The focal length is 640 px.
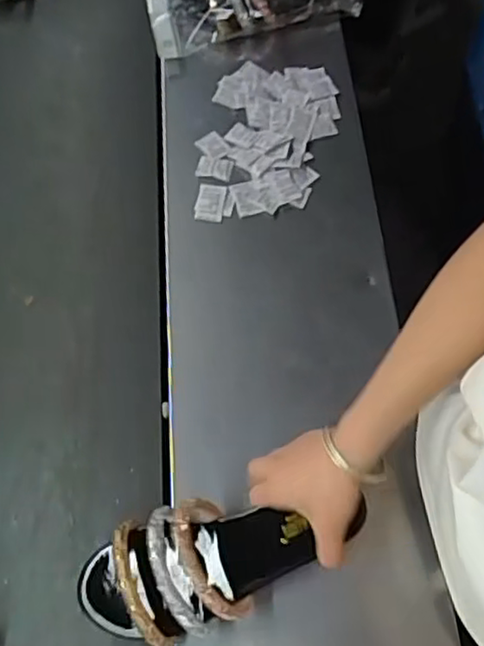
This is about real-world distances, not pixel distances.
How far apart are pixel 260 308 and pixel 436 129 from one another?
1145 mm

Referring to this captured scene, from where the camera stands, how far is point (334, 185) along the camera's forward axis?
73.2cm

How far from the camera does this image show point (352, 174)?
2.428ft

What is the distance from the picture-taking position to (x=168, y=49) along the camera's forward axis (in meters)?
0.824

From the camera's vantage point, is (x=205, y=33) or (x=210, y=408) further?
(x=205, y=33)

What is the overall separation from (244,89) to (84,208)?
0.794 ft

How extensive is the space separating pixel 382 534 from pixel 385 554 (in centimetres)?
2.1

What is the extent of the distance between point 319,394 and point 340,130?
0.338 m

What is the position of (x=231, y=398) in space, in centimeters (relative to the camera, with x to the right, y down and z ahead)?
(-0.9, 7.3, 62.7)

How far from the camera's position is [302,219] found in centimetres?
71.3

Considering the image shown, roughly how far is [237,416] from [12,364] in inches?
10.98

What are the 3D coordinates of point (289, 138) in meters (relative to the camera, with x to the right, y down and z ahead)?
(0.057, -0.216, 0.741)

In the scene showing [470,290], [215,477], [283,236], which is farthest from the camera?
[283,236]

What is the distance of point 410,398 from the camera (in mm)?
462

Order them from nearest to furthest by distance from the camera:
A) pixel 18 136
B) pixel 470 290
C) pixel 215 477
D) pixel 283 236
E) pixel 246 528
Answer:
1. pixel 470 290
2. pixel 246 528
3. pixel 215 477
4. pixel 283 236
5. pixel 18 136

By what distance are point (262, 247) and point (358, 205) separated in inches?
4.92

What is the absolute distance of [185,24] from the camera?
0.822 m

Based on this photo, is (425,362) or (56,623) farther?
(56,623)

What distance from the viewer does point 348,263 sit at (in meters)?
0.687

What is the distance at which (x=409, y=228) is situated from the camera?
1097 mm

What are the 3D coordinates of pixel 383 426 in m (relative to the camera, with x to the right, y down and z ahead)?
(0.107, 0.078, 0.475)

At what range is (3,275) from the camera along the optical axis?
2.463 feet

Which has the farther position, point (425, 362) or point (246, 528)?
point (246, 528)
